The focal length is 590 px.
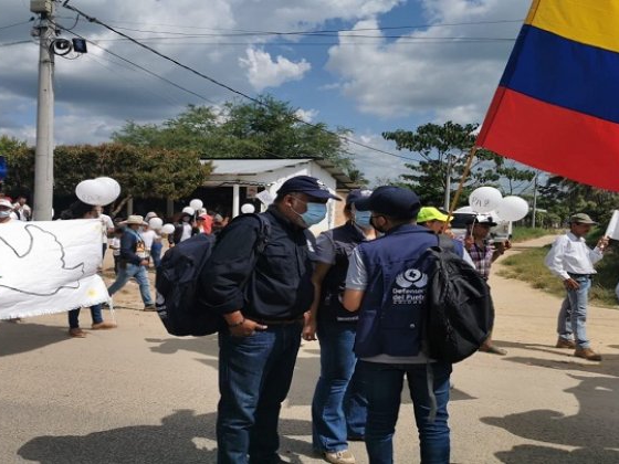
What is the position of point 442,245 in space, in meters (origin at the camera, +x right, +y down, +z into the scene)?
(0.70, 0.07, 3.10)

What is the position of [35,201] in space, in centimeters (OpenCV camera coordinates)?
(-506, -56, 1094)

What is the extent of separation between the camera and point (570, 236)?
24.0ft

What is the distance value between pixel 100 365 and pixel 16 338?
1.78 m

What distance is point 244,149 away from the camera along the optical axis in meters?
39.3

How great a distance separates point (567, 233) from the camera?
7.47 meters

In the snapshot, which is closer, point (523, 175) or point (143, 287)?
point (143, 287)

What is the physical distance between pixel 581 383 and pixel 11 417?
16.6 feet

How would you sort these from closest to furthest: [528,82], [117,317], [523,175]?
[528,82]
[117,317]
[523,175]

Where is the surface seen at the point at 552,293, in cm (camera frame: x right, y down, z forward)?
(553, 140, 1350)

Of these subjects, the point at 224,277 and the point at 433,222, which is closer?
the point at 224,277

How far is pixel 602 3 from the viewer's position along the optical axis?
3.60m

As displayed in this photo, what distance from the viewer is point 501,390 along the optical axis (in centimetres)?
540

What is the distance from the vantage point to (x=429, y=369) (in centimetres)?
290

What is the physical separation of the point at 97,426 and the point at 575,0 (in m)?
4.28

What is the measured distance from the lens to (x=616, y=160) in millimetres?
3570

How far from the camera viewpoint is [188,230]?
534 inches

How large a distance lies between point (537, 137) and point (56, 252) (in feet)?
17.3

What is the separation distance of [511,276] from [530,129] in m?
13.9

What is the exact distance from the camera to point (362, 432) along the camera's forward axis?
4188 millimetres

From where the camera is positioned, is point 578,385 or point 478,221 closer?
point 578,385

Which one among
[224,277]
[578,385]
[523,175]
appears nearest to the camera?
[224,277]

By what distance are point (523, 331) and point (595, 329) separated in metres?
1.21
